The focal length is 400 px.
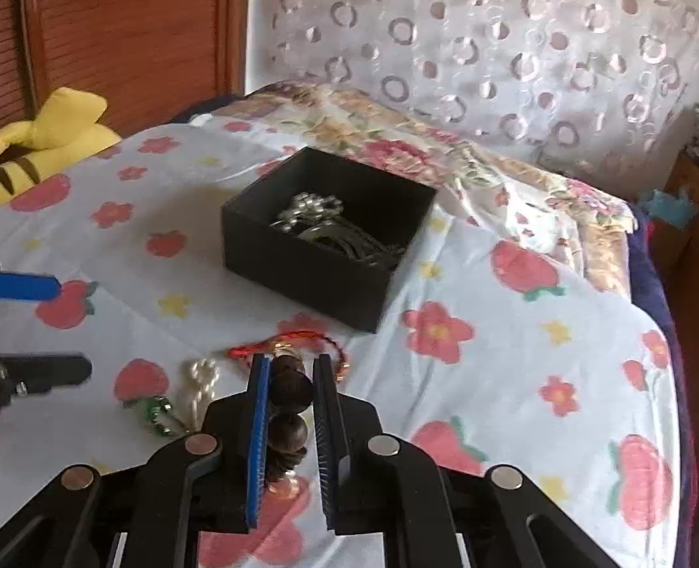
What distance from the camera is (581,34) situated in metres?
1.378

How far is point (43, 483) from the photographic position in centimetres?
14.8

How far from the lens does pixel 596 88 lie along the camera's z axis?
1502 millimetres

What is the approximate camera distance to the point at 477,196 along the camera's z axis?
0.998 meters

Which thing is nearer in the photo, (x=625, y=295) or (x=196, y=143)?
(x=196, y=143)

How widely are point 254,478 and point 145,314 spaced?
21.6 centimetres

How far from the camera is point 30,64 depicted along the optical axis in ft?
1.769

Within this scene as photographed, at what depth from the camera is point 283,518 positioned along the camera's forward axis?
0.174m

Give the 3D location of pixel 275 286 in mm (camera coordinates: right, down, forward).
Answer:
(-53, 2, 281)

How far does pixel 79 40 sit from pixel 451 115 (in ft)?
5.716

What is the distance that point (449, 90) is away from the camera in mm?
1828

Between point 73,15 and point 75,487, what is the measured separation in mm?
991

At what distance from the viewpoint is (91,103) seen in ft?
1.802

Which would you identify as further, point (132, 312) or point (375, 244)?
point (375, 244)

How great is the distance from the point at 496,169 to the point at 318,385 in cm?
122.2

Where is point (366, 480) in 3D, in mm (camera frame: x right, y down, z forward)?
(5, 40, 74)

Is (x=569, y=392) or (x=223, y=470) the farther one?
(x=569, y=392)
